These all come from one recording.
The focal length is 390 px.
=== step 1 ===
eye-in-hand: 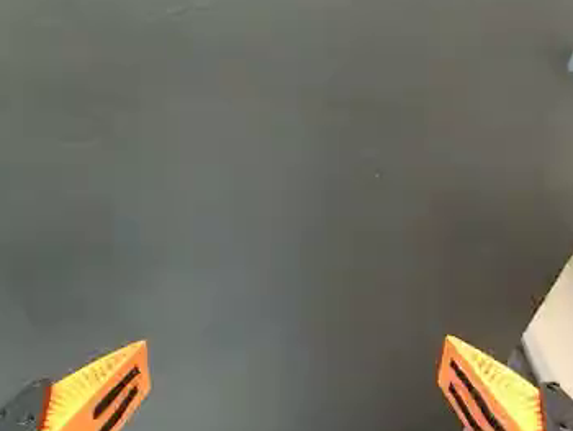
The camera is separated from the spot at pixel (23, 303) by 13.0 in.
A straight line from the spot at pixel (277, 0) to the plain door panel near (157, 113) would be 4.4 in long.
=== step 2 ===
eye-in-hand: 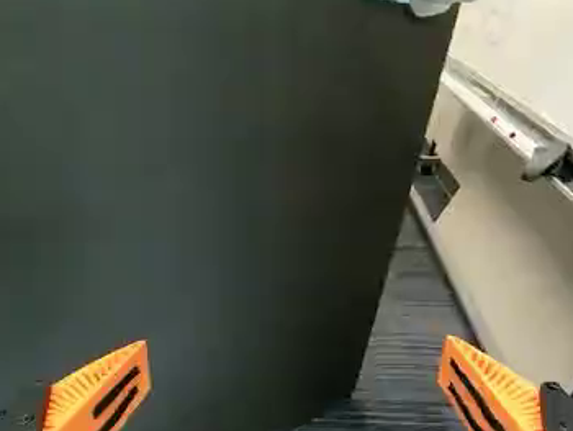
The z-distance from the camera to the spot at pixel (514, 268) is 46.8 in.
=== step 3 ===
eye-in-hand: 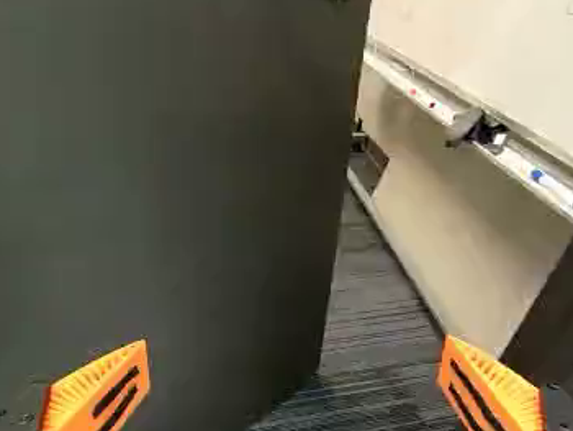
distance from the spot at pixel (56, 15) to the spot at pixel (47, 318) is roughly 14.1 in
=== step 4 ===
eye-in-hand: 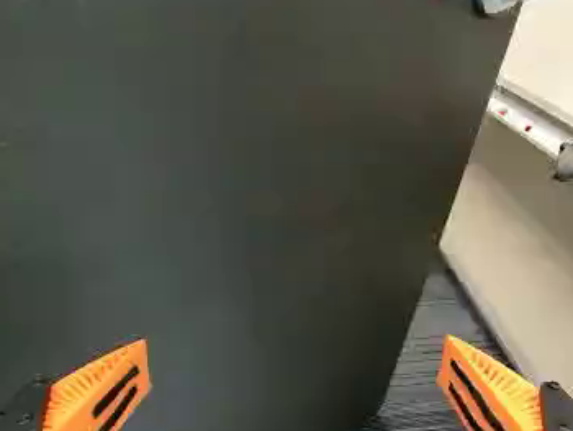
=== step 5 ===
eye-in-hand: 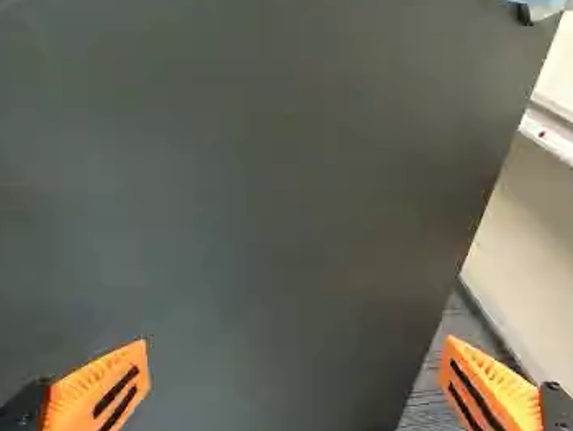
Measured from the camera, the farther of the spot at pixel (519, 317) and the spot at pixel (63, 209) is the spot at pixel (519, 317).
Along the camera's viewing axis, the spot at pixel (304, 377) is 18.9 in out.
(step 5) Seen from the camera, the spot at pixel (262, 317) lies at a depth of 14.4 in.
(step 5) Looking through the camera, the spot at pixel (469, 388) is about 5.9 in away.
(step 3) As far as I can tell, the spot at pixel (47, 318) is 19.8 in from the camera.
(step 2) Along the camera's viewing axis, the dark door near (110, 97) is 16.7 in out.
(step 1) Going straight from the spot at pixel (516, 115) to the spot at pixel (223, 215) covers 11.6 in.
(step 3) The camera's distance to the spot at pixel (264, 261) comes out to 28.7 in.
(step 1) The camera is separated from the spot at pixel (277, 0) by 11.0 in.
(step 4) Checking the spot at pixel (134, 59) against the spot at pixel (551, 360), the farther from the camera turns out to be the spot at pixel (551, 360).
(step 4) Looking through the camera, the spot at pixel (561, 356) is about 39.5 in away.
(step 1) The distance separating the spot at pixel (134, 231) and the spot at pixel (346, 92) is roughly 8.2 in.
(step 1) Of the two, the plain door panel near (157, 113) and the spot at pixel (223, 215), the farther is the spot at pixel (223, 215).
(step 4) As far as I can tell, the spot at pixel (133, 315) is 15.1 in from the camera.
